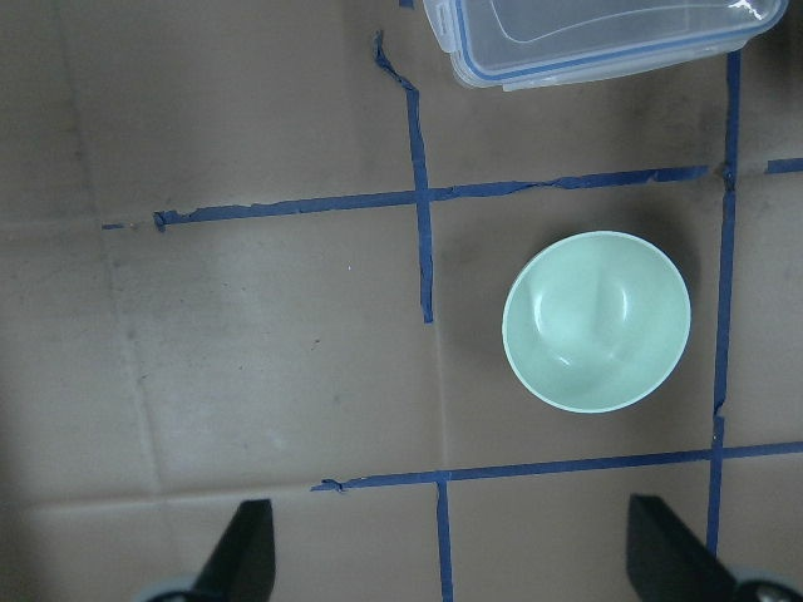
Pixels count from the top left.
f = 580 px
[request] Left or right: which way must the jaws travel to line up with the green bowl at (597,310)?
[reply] right
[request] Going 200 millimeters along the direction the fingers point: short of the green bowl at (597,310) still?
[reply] yes
